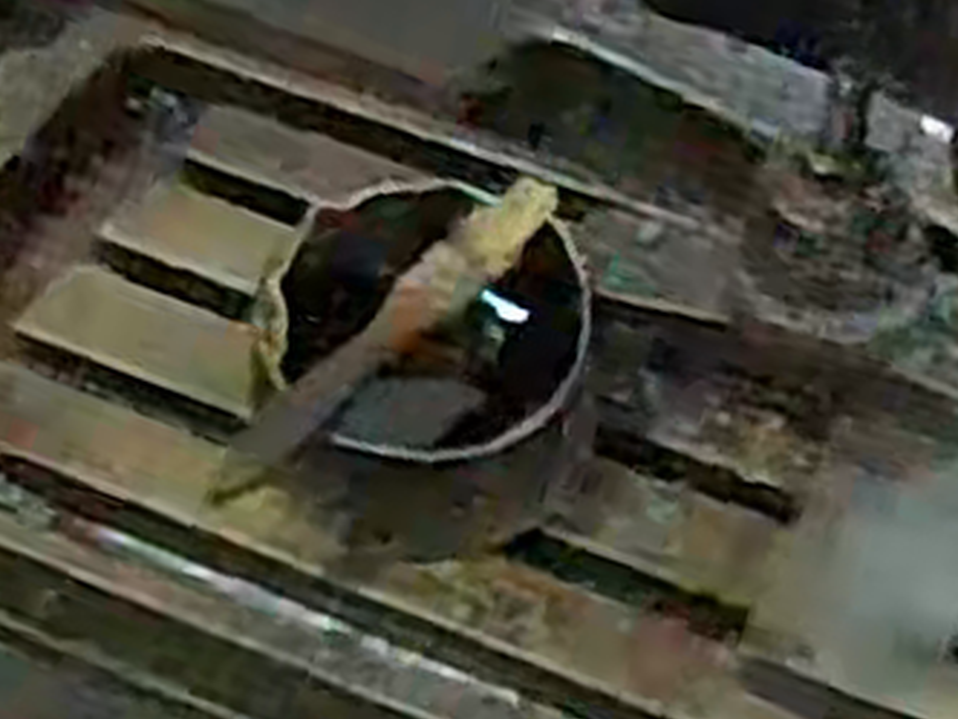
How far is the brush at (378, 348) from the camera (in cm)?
57.0
